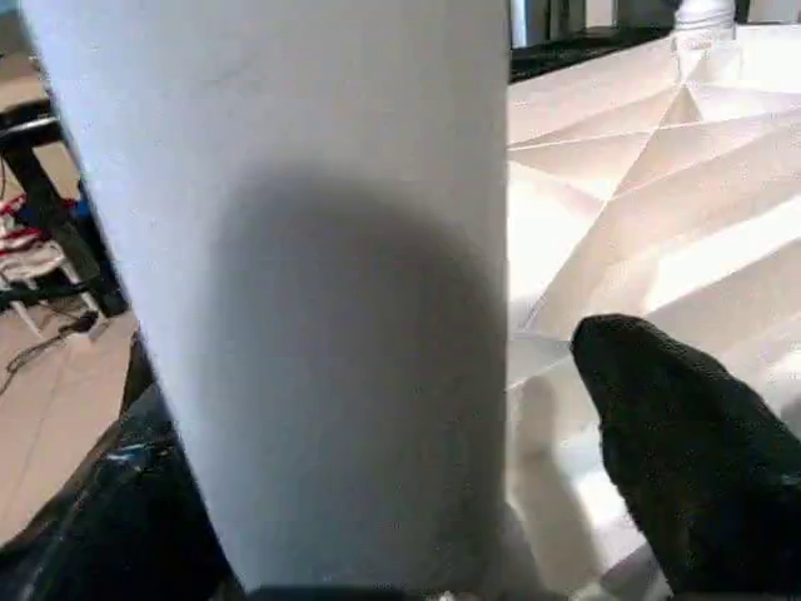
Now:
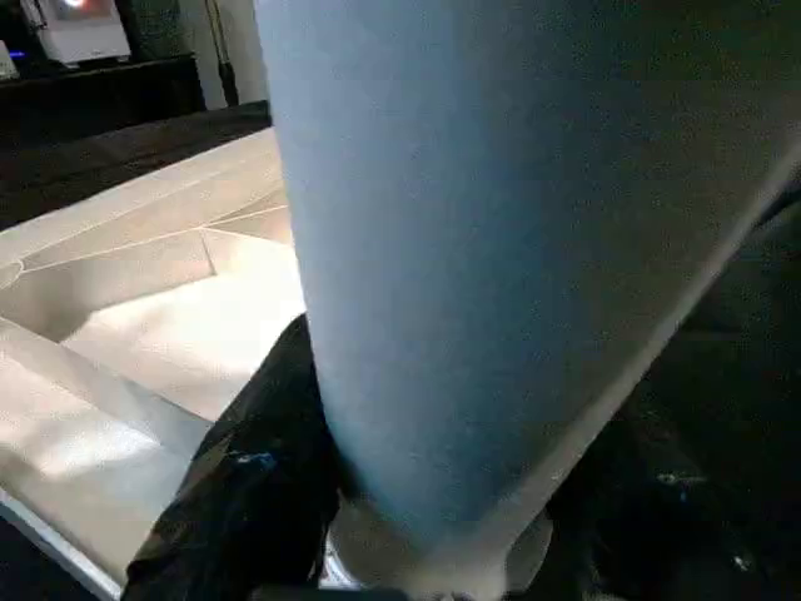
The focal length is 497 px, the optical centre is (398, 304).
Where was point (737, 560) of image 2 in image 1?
on the gripper
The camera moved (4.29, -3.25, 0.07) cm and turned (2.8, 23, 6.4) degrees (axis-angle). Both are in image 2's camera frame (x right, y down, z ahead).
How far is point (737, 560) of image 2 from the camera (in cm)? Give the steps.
Match in image 1: it moves with the camera, so can't triangulate
Estimated depth ≈ 5.8 cm
